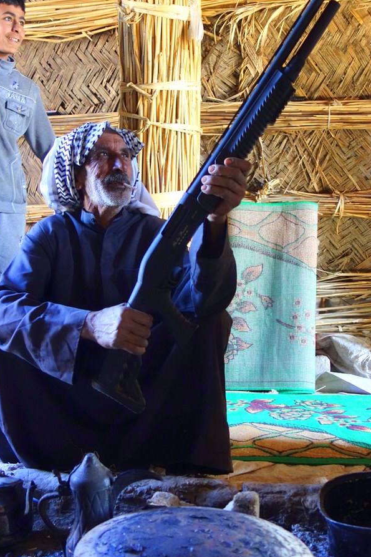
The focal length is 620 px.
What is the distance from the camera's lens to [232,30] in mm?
3798

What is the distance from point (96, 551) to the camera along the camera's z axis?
1.17 metres

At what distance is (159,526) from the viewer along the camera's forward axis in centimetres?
124

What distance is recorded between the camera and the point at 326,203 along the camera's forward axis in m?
3.90

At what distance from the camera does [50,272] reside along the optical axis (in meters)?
2.15

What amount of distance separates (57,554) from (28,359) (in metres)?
0.56

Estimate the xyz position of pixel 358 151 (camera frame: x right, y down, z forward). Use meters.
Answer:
(1.07, -0.79, 3.92)

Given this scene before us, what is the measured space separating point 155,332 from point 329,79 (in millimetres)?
2528

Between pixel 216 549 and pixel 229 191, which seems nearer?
pixel 216 549

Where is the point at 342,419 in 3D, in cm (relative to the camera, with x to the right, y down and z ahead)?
(67, 61, 272)

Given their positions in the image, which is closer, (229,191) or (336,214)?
(229,191)

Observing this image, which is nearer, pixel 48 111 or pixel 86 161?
pixel 86 161

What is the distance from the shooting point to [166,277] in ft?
5.90

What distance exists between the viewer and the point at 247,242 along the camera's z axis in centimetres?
359

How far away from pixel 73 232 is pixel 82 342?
0.49 meters

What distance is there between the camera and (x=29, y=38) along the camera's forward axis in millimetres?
3741

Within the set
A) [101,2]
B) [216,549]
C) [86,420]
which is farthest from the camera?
[101,2]

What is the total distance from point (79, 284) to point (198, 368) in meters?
0.53

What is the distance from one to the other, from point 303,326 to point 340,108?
1.38 meters

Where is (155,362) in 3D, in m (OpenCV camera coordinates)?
(-0.10, 0.27, 2.04)

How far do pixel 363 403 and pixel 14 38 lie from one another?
8.04 feet

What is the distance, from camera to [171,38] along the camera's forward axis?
2.91m

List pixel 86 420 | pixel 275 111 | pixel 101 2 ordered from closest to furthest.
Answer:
pixel 275 111 < pixel 86 420 < pixel 101 2
